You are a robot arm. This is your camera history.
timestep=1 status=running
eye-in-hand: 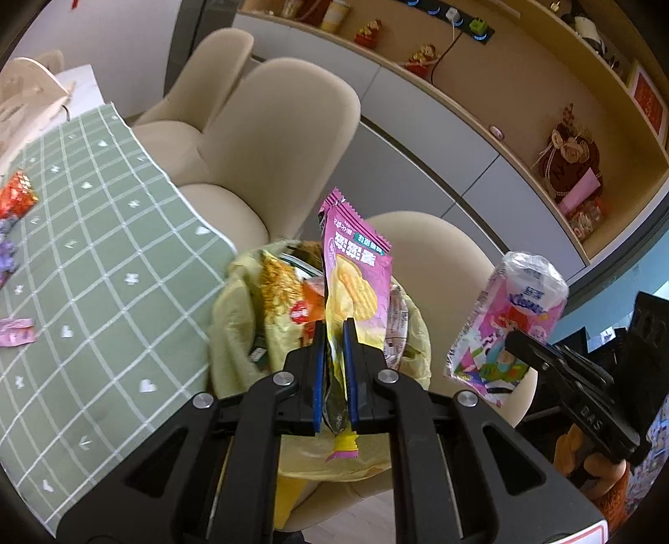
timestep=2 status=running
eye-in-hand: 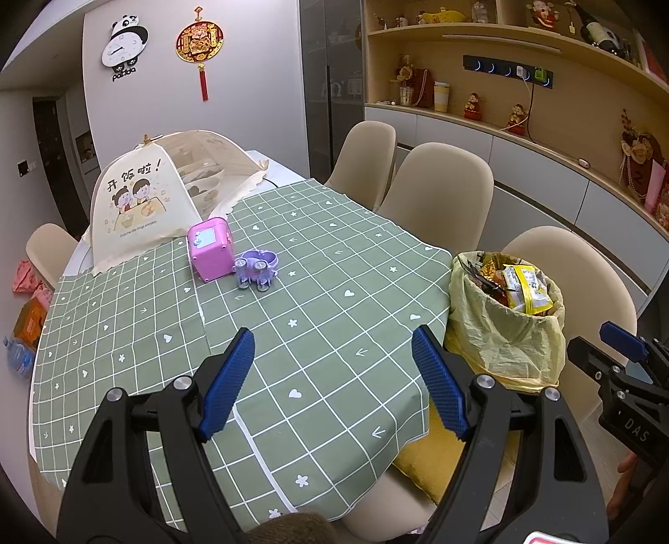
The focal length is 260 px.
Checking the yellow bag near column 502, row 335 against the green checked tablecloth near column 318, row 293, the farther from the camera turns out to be the green checked tablecloth.
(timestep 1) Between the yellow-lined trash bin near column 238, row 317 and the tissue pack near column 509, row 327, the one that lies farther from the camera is the yellow-lined trash bin.
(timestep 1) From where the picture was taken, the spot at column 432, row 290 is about 301 mm away.
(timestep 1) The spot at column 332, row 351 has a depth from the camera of 103 mm.
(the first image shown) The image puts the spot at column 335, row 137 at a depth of 504 mm.
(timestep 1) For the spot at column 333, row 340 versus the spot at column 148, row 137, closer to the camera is the spot at column 333, row 340.
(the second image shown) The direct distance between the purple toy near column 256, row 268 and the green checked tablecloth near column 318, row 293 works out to 105 mm.
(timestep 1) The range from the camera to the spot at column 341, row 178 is 860 mm.
